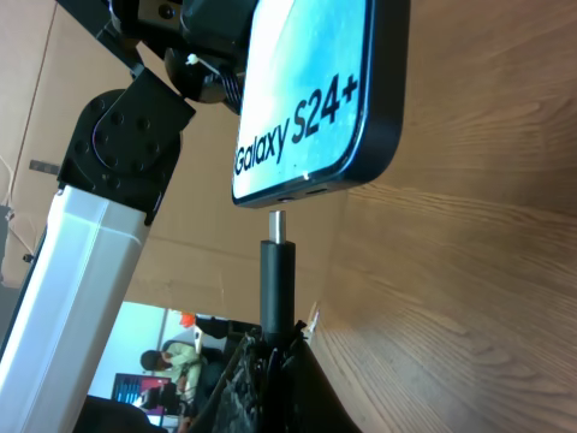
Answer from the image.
Operator: Estimate depth: the spot at pixel 102,251.
Robot: 9.4 inches.
Operator: Between the spot at pixel 363,396 and the spot at pixel 450,59, how far is it?
Robot: 23.0 inches.
Operator: Give the depth of the phone relative to the camera.
Robot: 3.2 inches.
